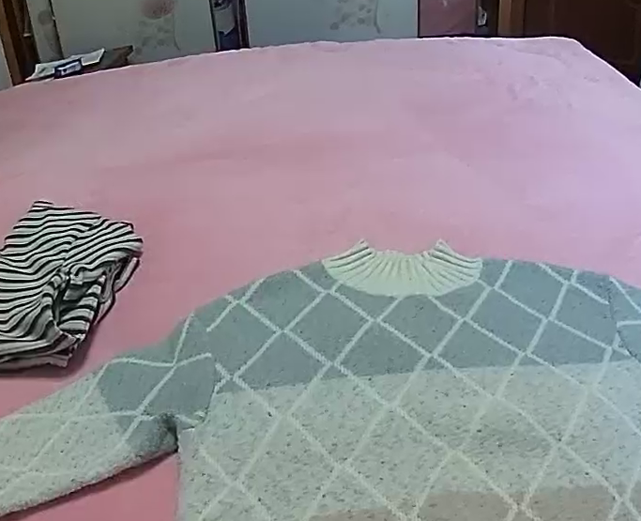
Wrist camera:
What depth would a depth sensor at the camera report for the folded black-and-white striped garment? Answer in a sentence. If something is missing from the image, reply "n/a". Answer: The camera is 55.0 cm from the folded black-and-white striped garment.
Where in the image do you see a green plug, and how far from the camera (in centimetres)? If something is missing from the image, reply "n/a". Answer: n/a
